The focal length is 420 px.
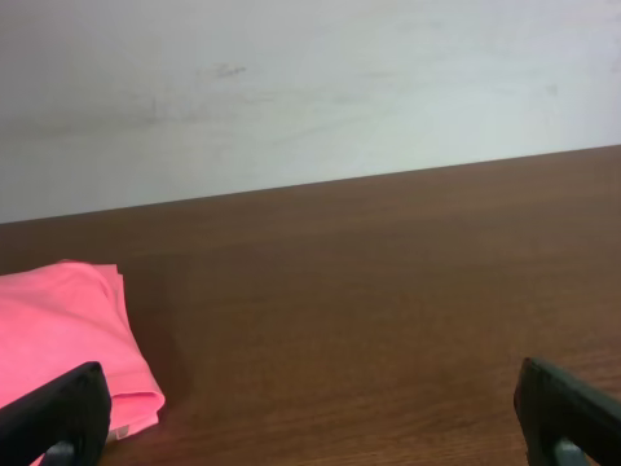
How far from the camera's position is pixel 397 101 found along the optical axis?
58.2cm

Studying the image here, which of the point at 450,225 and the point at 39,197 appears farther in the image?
the point at 39,197

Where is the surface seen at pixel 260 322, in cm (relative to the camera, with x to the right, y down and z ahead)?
(-4.4, 7.9, 37.1)

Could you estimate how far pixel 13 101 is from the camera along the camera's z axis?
534 mm

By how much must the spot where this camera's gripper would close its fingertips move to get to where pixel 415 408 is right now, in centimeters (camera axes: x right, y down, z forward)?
(7.1, 8.4, 18.7)

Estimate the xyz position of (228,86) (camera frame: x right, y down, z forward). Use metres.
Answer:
(-0.107, -0.192, 0.551)

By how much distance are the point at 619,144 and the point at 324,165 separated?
0.467m

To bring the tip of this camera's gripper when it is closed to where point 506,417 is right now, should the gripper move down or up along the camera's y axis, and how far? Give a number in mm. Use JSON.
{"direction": "down", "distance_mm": 86}

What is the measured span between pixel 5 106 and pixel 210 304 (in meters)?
0.398

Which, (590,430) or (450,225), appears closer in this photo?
(590,430)

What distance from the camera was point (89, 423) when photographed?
0.088m

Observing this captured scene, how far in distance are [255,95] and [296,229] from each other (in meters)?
0.194

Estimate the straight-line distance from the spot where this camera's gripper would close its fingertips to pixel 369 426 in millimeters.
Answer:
205

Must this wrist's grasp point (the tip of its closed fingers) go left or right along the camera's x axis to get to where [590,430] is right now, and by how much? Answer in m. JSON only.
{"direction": "right", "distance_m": 0.047}

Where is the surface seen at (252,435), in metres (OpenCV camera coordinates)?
(-0.038, 0.133, 0.276)

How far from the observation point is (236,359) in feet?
1.104

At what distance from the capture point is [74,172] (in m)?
0.584

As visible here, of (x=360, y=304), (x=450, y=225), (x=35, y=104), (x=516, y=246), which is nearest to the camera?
(x=360, y=304)

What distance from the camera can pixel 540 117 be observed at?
2.010ft

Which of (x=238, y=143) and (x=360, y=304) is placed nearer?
(x=360, y=304)

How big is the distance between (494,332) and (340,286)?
14.2cm

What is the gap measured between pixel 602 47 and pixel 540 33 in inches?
3.91

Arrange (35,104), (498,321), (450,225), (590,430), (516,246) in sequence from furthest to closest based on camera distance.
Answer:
(35,104), (450,225), (516,246), (498,321), (590,430)

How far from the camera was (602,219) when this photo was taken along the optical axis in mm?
466

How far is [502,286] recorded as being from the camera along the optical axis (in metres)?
0.383

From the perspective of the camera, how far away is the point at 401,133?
605 millimetres

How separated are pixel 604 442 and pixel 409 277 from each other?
345mm
